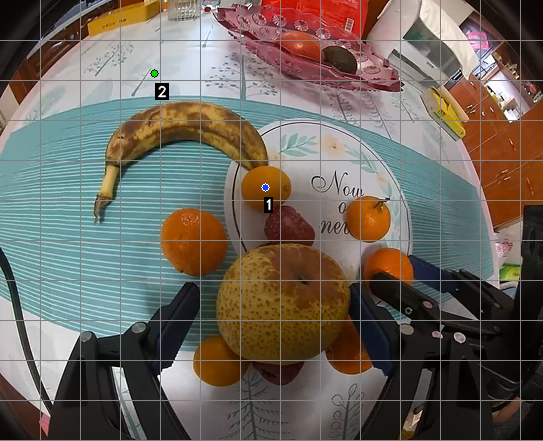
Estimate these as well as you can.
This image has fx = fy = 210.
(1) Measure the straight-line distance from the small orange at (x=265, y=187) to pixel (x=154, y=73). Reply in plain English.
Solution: The estimated distance from pixel (x=154, y=73) to the small orange at (x=265, y=187) is 221 mm.
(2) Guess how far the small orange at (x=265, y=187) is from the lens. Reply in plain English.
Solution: The camera is separated from the small orange at (x=265, y=187) by 137 mm.
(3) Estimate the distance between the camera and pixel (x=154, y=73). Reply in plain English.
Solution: Judging by eye, pixel (x=154, y=73) is 175 mm from the camera.
